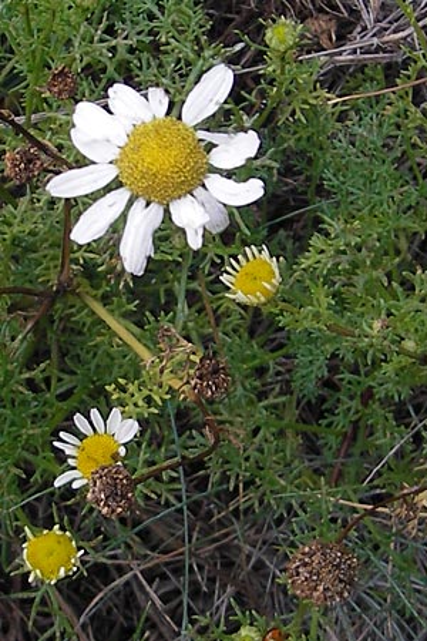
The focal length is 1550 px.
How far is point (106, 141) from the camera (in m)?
0.228
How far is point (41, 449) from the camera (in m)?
0.267
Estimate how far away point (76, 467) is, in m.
0.248
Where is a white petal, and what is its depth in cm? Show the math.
Pixel: (140, 235)
Opposite edges: (130, 272), (153, 202)
Size in the image = √((153 − 130)² + (272 − 202)²) = 74 px
Physical size ≈ 1.1 cm
Distance from the camera = focal length × physical size ÷ size in the image = 1550 × 1.1 ÷ 74 = 23.0 cm
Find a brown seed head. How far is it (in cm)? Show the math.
Pixel: (322, 573)
Opposite edges: (286, 573), (356, 571)
Size in the image = √((356 − 286)² + (573 − 571)²) = 70 px
Physical size ≈ 1.0 cm
Distance from the camera = focal length × physical size ÷ size in the image = 1550 × 1.0 ÷ 70 = 22.1 cm
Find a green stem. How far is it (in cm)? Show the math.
Pixel: (123, 334)
Opposite edges: (77, 291), (181, 388)
Size in the image = √((181 − 77)² + (388 − 291)²) = 142 px
Physical size ≈ 2.2 cm
Distance from the camera = focal length × physical size ÷ size in the image = 1550 × 2.2 ÷ 142 = 24.0 cm
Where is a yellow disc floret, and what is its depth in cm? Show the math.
Pixel: (162, 161)
Opposite edges: (120, 173), (202, 150)
Size in the image = √((202 − 120)² + (173 − 150)²) = 85 px
Physical size ≈ 1.2 cm
Distance from the camera = focal length × physical size ÷ size in the image = 1550 × 1.2 ÷ 85 = 21.9 cm
